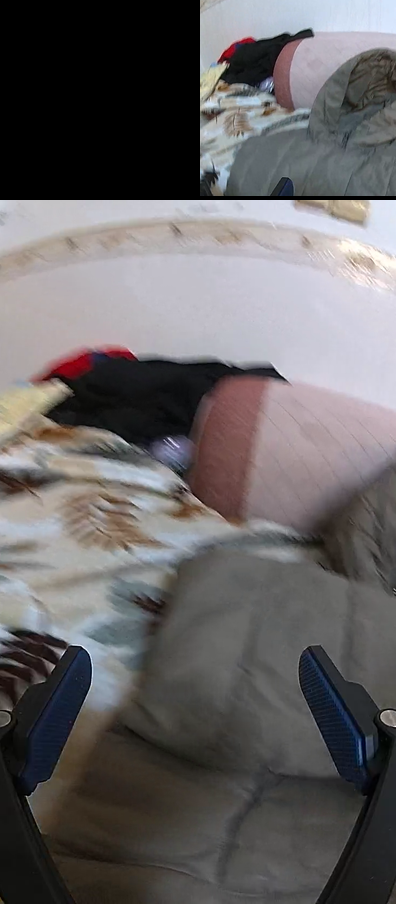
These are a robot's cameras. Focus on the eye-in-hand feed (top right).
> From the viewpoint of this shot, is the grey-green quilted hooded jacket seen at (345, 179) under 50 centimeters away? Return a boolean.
true
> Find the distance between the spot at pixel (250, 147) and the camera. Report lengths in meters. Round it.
about 0.41 meters
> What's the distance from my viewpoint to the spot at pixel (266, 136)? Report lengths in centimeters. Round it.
about 42 centimeters
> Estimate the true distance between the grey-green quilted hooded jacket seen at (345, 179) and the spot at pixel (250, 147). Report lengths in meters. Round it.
about 0.24 meters
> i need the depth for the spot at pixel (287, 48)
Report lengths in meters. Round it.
about 0.70 meters
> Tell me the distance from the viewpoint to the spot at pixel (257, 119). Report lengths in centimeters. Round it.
about 62 centimeters
